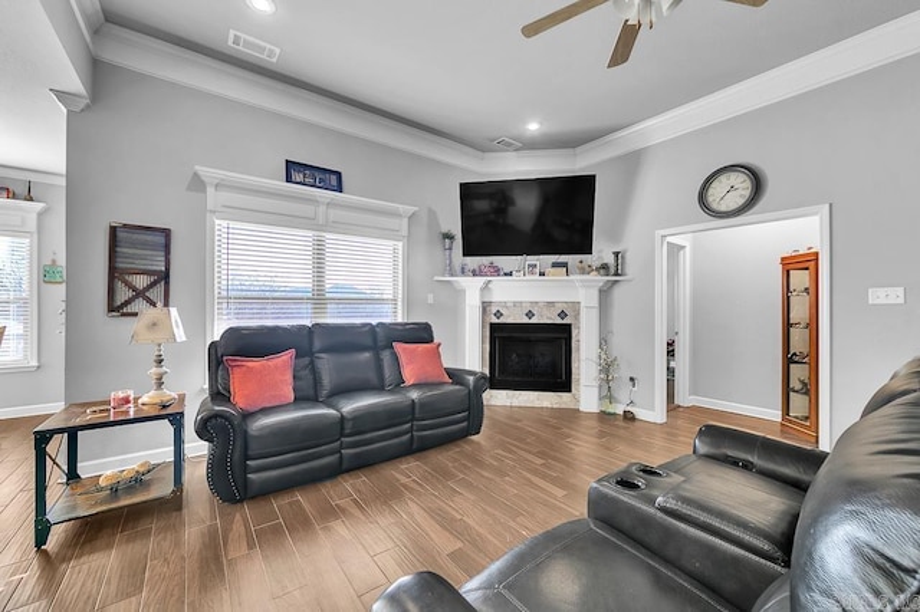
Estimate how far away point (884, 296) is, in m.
2.721
